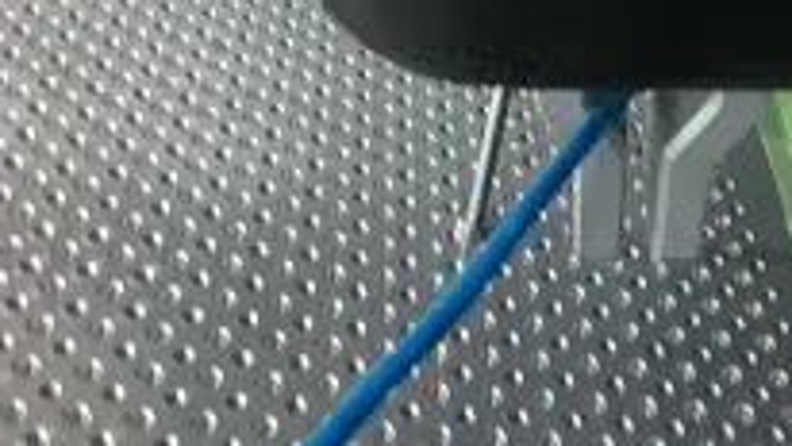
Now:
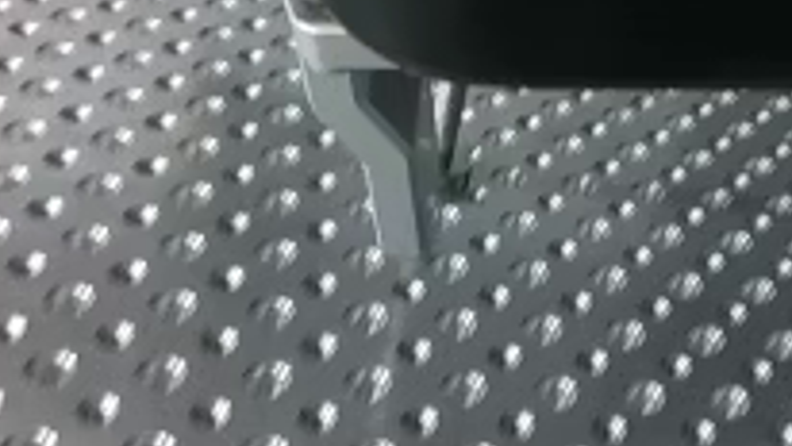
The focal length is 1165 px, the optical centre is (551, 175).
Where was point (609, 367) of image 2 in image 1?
[566, 346]
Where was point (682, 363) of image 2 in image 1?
[608, 345]
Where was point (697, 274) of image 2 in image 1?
[627, 291]
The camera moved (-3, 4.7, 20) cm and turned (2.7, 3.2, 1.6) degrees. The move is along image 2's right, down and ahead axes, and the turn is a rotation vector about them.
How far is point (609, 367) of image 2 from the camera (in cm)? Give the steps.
Match in image 1: (566, 346)
Lens distortion: small
With the camera's turn undone = (566, 346) rotated by (-2.7, -3.2, -1.6) degrees = (506, 403)
Shift in x = 506 - 609 = -103 px
Pixels from centre = 506 - 551 = -45 px
Depth = (focal length * move right - pixels from centre * move ahead) / shift = (1165 * (-3) - (-45) * 20) / (-103) = (-3495 - (-900)) / (-103) = -2595 / (-103) = 25.2 cm
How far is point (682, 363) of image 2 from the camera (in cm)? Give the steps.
Match in image 1: (608, 345)
Lens distortion: small
With the camera's turn undone = (608, 345) rotated by (-2.7, -3.2, -1.6) degrees = (549, 400)
Shift in x = 549 - 682 = -133 px
Pixels from centre = 549 - 551 = -2 px
Depth = (focal length * move right - pixels from centre * move ahead) / shift = (1165 * (-3) - (-2) * 20) / (-133) = (-3495 - (-40)) / (-133) = -3455 / (-133) = 26.0 cm
